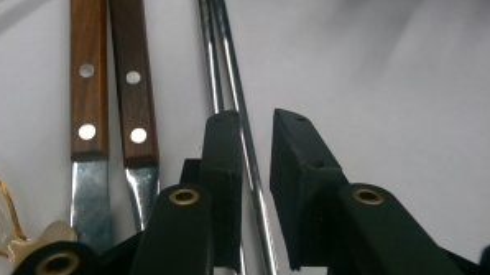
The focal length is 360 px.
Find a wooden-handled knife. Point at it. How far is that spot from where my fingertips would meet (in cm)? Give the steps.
Where the fingertips would meet: pixel (254, 140), depth ≈ 11.4 cm
Wooden-handled knife: pixel (127, 22), depth ≈ 16.1 cm
Forward = object depth − fingertip depth = 16.1 − 11.4 = 4.7 cm
Right of the fingertips ≈ -5.3 cm
Down from the fingertips ≈ -5.0 cm
Total distance = √(forward² + right² + down²) = √(4.7² + (-5.3)² + (-5.0)²) = 8.7 cm
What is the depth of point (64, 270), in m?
0.06
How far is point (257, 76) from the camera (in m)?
0.17
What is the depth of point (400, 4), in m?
0.21
